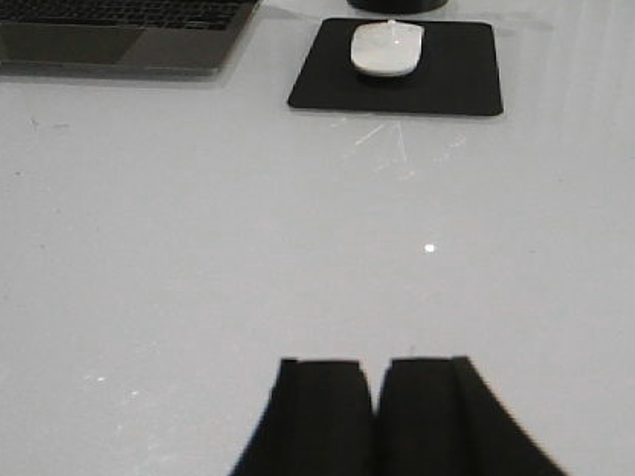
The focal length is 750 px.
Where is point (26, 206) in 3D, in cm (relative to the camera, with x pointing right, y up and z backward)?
(-17.3, 1.9, -46.4)

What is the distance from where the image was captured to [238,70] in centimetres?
63.3

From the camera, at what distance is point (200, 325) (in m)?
0.370

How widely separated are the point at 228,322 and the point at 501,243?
0.521 ft

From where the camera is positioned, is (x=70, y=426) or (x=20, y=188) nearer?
(x=70, y=426)

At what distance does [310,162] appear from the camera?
0.499 m

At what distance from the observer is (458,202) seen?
45.5cm

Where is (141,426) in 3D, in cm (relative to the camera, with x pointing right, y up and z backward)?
(-7.2, -7.8, -32.0)

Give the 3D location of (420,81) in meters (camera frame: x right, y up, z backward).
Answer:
(0.084, 0.127, -0.604)

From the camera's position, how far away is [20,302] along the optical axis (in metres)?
0.389

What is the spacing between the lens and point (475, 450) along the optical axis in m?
0.089

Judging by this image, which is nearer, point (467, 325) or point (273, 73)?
point (467, 325)

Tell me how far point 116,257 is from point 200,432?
138 mm

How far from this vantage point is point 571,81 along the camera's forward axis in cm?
60.0

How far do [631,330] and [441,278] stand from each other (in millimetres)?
96

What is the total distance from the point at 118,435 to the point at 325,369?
229 millimetres

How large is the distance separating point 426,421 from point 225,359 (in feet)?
0.847

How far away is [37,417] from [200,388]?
6.7 centimetres

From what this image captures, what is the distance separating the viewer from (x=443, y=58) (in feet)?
2.117

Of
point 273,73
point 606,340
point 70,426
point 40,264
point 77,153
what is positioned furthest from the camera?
point 273,73

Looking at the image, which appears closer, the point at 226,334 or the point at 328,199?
the point at 226,334

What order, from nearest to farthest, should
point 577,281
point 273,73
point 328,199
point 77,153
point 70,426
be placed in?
point 70,426
point 577,281
point 328,199
point 77,153
point 273,73

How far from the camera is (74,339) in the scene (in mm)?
365
